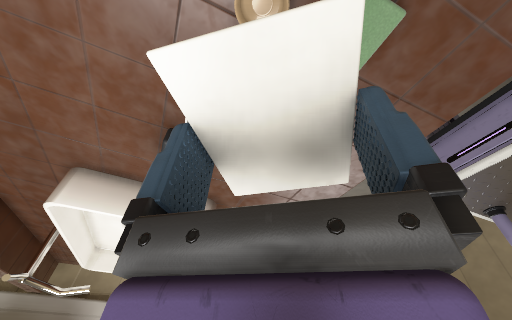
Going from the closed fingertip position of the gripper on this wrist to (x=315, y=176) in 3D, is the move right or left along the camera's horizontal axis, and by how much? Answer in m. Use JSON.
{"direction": "right", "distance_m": 0.032}

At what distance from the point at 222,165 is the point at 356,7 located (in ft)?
0.362

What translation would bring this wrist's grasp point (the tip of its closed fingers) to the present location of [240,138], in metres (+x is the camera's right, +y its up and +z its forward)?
(-0.020, -0.004, 0.001)

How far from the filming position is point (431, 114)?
0.483m

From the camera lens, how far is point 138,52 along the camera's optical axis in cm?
40.2

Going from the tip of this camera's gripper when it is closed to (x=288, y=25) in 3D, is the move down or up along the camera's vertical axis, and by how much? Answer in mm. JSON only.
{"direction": "up", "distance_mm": 36}

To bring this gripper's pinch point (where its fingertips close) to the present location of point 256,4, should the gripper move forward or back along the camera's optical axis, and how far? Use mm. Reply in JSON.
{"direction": "forward", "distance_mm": 204}

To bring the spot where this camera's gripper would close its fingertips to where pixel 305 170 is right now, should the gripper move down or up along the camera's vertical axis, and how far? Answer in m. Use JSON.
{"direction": "down", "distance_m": 0.024}

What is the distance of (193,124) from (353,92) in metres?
0.085

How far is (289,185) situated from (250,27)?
4.38 inches

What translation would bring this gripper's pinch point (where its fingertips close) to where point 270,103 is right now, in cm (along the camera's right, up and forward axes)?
(-0.3, 1.2, -1.8)

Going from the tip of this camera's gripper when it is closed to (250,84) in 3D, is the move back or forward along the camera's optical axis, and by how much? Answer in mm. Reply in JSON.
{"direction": "back", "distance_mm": 26}

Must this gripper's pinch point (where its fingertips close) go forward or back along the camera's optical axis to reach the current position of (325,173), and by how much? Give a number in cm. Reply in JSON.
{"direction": "forward", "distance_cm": 2.4}

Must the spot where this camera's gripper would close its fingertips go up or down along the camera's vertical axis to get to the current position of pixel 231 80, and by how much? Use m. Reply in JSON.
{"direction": "up", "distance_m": 0.021}

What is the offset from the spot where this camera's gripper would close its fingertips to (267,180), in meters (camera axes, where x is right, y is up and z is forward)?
(-0.002, -0.032, 0.033)

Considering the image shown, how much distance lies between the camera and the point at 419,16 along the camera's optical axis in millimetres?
345

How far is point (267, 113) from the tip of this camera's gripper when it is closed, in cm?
1.6

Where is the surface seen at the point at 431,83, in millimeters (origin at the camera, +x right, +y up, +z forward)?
(344, 150, 428)

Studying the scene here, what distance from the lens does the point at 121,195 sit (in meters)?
0.664

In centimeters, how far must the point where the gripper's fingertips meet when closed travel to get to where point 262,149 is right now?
1.4
